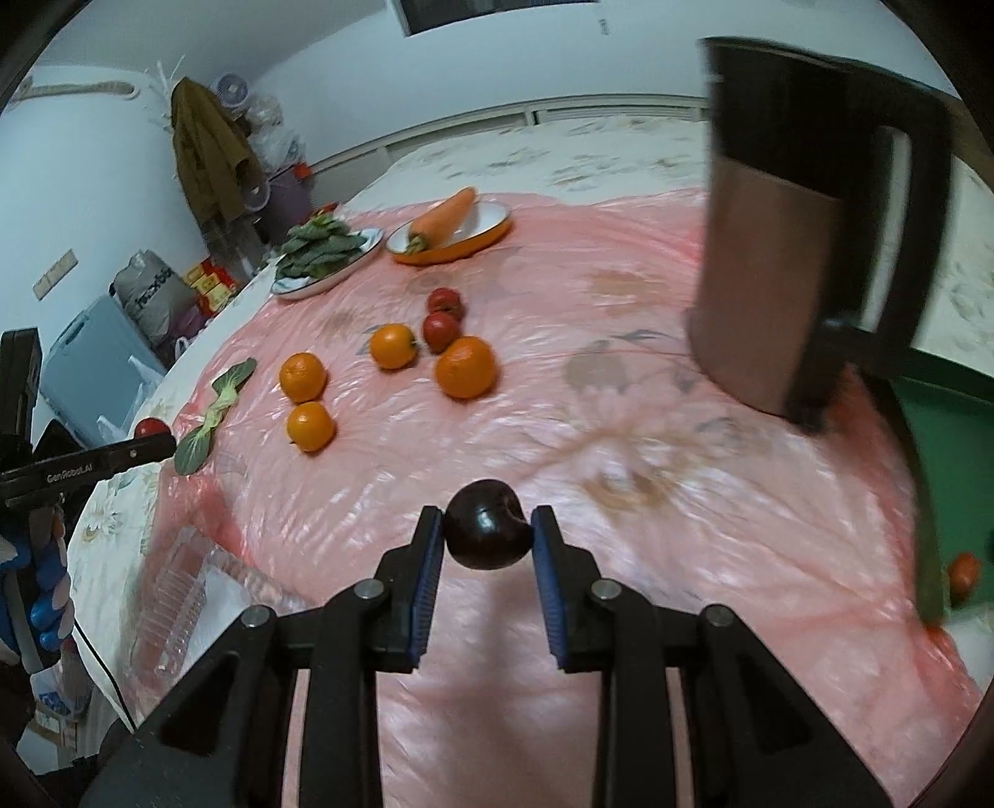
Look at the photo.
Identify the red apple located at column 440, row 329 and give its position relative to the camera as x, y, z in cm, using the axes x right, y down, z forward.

(-3.8, -7.1, 30.4)

